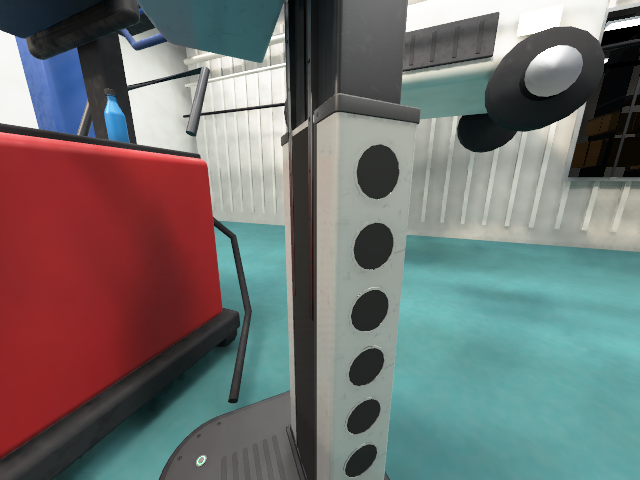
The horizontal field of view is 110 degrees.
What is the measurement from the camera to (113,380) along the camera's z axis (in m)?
0.729

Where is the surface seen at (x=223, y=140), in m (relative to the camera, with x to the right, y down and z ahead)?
(-2.124, -2.190, 4.986)

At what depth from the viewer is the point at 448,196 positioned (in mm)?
3645

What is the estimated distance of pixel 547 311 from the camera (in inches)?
60.75

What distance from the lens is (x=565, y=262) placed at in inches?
100.43

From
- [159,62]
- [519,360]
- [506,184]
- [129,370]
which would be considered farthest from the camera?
[159,62]

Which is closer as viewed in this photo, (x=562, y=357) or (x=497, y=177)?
(x=562, y=357)

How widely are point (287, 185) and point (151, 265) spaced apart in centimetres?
71.0

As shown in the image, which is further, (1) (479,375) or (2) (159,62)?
(2) (159,62)

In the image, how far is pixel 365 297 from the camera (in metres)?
0.278

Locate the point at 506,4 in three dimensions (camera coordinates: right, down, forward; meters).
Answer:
(1.273, -1.607, 1.546)

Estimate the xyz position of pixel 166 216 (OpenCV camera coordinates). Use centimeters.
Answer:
(-57.0, -8.7, 84.2)

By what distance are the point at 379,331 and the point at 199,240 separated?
0.920 metres

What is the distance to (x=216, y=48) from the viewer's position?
0.346 meters

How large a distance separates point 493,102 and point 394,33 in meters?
1.990

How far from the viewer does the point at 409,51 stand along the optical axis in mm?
1782

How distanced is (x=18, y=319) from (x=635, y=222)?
212.23 inches

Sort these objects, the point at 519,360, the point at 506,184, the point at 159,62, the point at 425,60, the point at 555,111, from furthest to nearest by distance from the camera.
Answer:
the point at 159,62
the point at 506,184
the point at 425,60
the point at 555,111
the point at 519,360

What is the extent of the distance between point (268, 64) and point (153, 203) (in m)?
4.661

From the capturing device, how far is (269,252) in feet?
9.491

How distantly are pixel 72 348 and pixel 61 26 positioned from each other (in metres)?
1.307

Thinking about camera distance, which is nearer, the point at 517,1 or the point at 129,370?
the point at 129,370

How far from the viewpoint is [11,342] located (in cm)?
52.9
